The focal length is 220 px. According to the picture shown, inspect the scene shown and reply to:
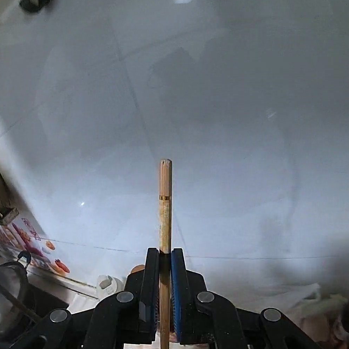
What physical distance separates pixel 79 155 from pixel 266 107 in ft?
0.848

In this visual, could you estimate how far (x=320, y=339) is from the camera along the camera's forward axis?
8.39 inches

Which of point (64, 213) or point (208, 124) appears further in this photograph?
point (64, 213)

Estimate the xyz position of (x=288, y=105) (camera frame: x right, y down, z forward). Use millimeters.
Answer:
(109, -68, 182)

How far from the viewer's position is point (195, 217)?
0.287 m

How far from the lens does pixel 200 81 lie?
20.1 centimetres

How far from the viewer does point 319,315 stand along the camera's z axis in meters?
0.255

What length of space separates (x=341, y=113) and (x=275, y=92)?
7.2 cm

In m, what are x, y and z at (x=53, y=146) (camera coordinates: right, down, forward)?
(-0.195, -0.050, 0.313)

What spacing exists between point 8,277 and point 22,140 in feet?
1.583

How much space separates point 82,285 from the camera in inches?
22.39

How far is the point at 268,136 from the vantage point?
20.4 cm

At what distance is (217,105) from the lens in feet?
0.681

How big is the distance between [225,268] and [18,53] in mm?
488

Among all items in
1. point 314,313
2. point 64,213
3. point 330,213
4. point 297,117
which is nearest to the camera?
point 297,117

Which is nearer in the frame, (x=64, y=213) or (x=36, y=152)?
(x=36, y=152)

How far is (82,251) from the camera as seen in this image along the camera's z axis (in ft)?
1.480
